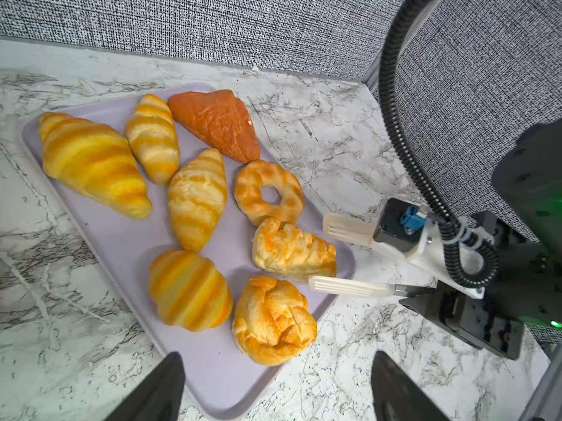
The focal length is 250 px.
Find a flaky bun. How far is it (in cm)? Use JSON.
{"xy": [294, 250], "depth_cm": 29.7}
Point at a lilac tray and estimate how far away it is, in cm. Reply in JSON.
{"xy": [124, 242], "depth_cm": 26.9}
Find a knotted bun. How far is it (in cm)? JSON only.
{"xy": [273, 321], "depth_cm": 24.9}
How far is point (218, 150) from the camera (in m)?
0.364
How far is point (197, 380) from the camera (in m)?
0.242
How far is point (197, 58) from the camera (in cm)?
48.3
